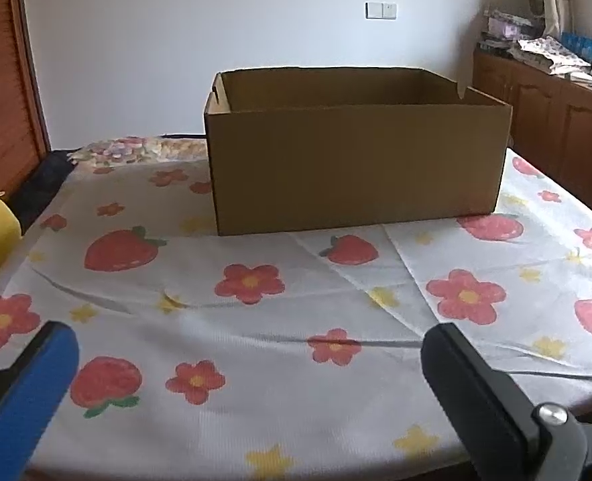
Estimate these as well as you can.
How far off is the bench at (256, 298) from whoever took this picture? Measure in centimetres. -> Estimated at 31.6 centimetres.
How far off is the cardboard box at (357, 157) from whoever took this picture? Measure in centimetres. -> Estimated at 36.7 centimetres.
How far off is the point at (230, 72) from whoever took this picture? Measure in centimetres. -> Estimated at 52.6 centimetres.
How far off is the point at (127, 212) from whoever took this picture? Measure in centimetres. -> Estimated at 43.5 centimetres.
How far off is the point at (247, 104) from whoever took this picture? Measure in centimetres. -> Estimated at 55.1 centimetres.
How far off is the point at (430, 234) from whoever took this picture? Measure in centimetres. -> Estimated at 39.5 centimetres.
